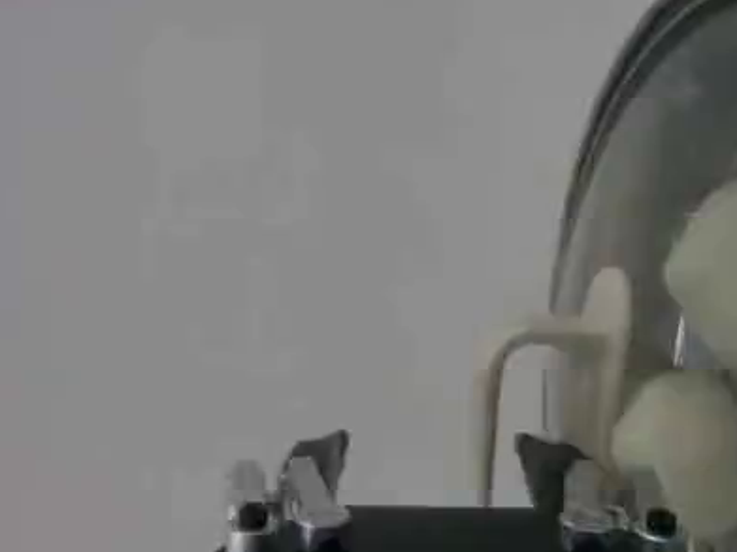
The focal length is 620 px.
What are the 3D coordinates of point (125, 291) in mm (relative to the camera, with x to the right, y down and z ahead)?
(-211, 14, 560)

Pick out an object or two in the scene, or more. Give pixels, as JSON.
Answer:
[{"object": "pale beige handle", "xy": [609, 321]}]

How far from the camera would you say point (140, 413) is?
21.78 inches

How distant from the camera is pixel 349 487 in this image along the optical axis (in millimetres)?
539

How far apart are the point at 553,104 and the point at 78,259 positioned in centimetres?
44.2

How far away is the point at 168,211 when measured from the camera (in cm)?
56.0

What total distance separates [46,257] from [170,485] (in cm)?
22.7

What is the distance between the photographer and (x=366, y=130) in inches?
22.01

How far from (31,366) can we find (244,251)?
0.694 ft

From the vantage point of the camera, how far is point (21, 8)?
22.79 inches

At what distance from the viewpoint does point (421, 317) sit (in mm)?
546

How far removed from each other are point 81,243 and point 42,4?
0.215m

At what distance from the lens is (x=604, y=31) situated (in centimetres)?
55.9

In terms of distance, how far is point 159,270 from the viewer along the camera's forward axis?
1.830 feet

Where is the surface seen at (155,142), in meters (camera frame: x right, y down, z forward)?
(-0.185, -0.116, 0.565)
